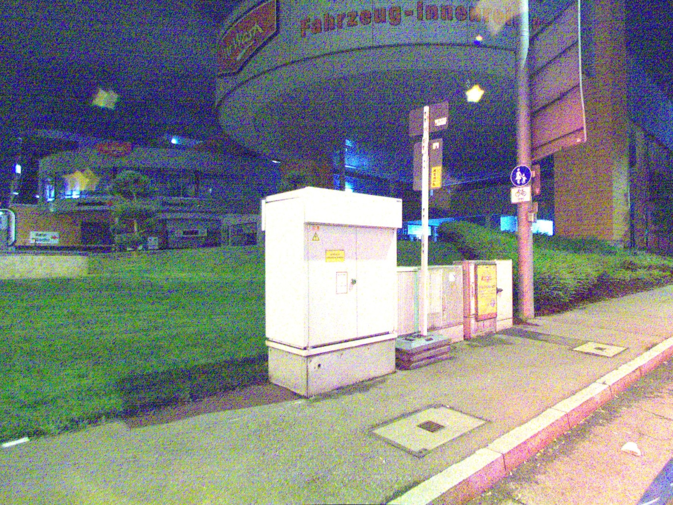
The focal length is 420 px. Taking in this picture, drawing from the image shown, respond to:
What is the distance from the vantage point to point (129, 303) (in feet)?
19.8

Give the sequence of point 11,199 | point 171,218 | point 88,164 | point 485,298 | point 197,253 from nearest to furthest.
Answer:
point 485,298
point 197,253
point 88,164
point 11,199
point 171,218

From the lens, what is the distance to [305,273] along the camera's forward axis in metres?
3.91

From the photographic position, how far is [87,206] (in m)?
49.0

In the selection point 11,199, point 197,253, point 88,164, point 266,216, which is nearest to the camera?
point 266,216

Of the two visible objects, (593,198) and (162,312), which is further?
(593,198)

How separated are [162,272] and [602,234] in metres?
24.2

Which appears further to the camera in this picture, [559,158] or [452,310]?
[559,158]

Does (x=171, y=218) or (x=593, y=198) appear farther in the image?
(x=171, y=218)

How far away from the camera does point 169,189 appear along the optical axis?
60295mm

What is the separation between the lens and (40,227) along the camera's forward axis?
55049 mm

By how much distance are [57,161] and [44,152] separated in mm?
6708

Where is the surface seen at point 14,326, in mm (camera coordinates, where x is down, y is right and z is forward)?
(795, -3592, 4830)

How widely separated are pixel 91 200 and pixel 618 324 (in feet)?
175

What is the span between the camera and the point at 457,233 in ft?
51.7

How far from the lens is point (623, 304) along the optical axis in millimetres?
9994

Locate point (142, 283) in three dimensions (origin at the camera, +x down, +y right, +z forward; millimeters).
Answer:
(501, -3211, 7083)

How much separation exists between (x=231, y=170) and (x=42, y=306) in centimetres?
4832

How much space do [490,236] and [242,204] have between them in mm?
43309

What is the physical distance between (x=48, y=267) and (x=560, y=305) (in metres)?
10.2

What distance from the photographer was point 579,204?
80.6ft

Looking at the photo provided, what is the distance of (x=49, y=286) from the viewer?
608cm

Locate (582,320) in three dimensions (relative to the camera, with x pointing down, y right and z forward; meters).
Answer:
(1.25, 4.74, 7.87)
